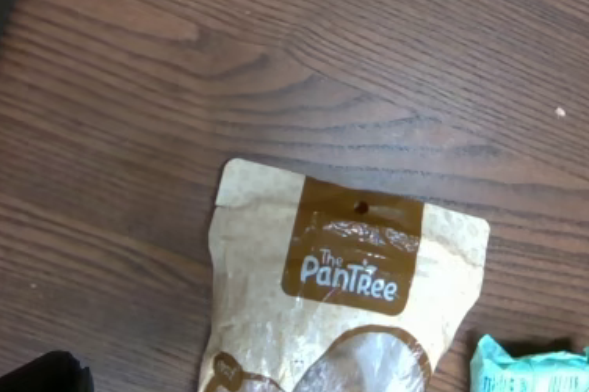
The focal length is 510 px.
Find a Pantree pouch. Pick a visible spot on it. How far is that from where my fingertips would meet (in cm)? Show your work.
Where the fingertips would meet: pixel (325, 383), depth ≈ 9.5 cm
Pantree pouch: pixel (348, 265), depth ≈ 27.0 cm
Forward = object depth - fingertip depth = 27.0 - 9.5 = 17.5 cm
Right of the fingertips ≈ 1.0 cm
Down from the fingertips ≈ -0.1 cm
Distance = √(forward² + right² + down²) = √(17.5² + 1.0² + (-0.1)²) = 17.5 cm
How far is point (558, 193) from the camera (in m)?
0.313
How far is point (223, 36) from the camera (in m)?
0.282
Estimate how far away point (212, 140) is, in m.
0.285
